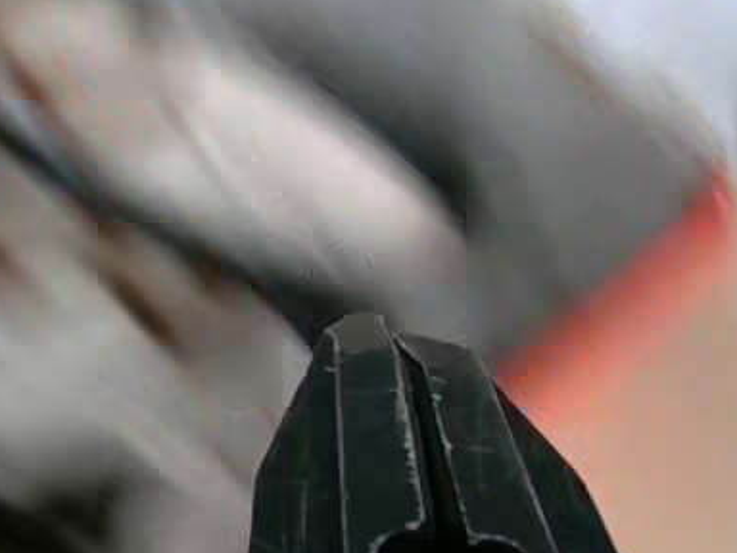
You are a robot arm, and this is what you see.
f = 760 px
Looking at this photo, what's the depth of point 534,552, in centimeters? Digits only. 6.1
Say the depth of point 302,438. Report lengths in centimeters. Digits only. 7.1
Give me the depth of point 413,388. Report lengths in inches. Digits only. 3.0
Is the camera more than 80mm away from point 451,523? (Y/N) N.
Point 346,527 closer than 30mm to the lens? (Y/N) N.
